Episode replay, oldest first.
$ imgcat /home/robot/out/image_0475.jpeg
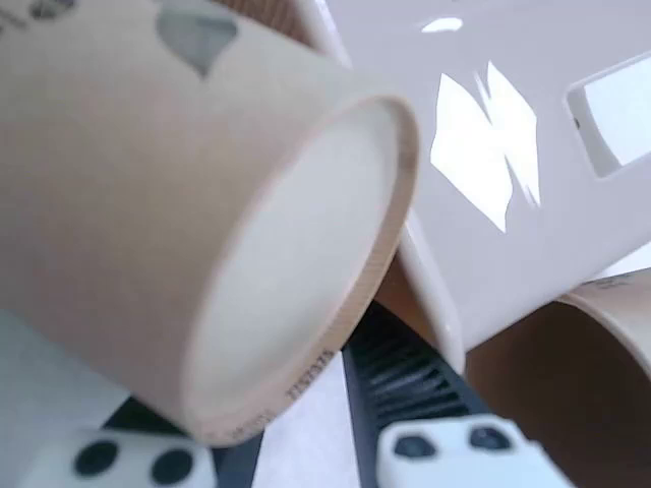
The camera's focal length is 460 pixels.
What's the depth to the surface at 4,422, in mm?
123

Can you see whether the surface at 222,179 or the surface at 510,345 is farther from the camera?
surface at 510,345

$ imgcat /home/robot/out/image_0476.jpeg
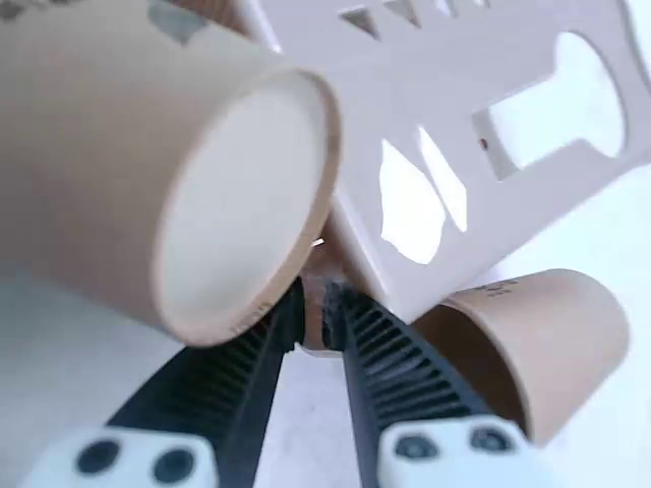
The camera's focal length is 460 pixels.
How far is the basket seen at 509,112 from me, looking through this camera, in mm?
275

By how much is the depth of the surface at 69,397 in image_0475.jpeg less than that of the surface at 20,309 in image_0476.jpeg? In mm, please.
20

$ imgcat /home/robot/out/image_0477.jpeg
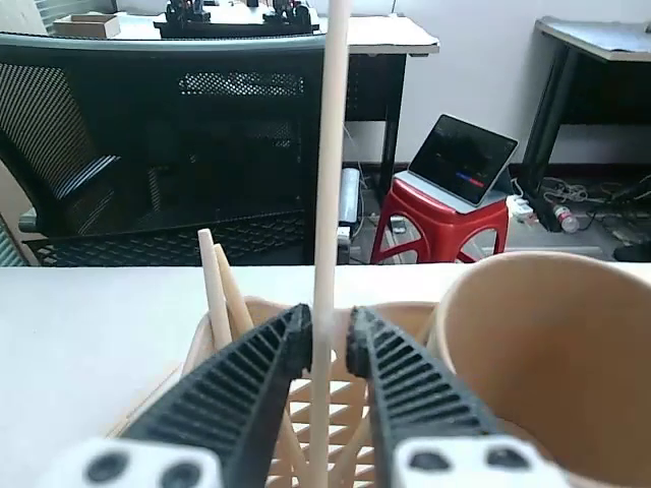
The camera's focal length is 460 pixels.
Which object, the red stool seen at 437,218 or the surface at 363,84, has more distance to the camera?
surface at 363,84

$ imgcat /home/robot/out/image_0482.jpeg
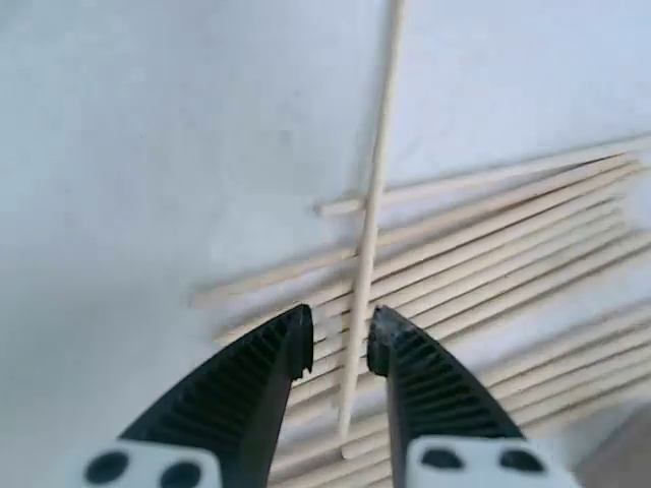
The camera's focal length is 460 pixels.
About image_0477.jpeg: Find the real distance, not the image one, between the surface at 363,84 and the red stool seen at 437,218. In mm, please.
777

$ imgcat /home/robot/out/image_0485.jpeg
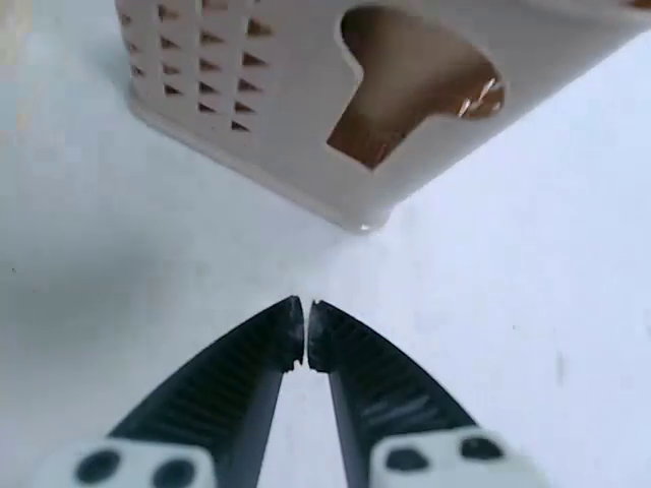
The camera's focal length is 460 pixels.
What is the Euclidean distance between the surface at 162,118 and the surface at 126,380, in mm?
126

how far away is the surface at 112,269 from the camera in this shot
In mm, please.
208

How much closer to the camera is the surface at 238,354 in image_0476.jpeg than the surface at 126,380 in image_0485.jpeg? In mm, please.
93

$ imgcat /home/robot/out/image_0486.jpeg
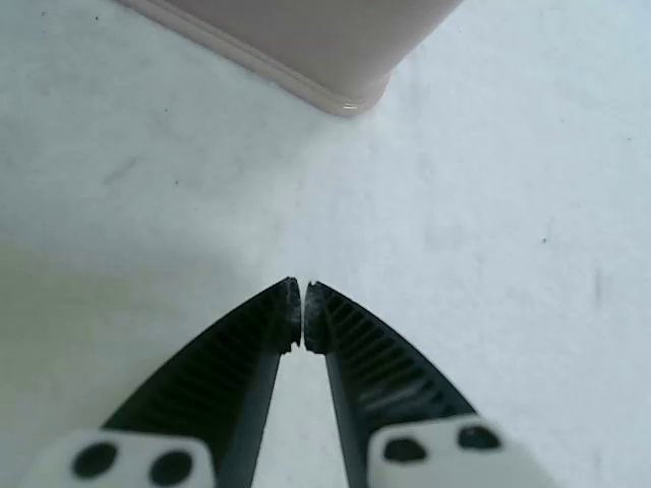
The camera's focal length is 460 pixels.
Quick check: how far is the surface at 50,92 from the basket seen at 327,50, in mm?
93

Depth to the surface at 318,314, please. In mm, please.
122

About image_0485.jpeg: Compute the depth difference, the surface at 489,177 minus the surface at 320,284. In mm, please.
50

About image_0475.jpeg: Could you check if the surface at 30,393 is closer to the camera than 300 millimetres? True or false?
true

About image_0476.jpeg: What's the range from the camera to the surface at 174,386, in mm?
92

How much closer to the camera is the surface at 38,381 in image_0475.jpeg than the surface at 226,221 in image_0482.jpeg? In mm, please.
62

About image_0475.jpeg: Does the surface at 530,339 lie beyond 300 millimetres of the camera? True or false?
false

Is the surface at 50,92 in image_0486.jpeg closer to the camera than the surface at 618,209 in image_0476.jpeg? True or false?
true

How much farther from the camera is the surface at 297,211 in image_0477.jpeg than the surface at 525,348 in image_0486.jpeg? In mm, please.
469

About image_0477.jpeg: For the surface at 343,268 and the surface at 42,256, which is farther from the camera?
surface at 42,256

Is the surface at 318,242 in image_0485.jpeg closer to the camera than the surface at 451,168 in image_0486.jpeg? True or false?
false

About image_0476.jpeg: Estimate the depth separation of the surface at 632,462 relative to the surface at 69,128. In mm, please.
176

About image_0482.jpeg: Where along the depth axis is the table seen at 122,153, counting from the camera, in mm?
188

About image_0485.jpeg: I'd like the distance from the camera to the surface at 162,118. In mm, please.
230

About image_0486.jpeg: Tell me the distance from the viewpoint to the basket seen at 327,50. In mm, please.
165

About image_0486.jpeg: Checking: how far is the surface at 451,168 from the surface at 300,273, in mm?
80

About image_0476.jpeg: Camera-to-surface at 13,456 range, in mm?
138

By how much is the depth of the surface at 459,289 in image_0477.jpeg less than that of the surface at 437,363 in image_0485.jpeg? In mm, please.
70

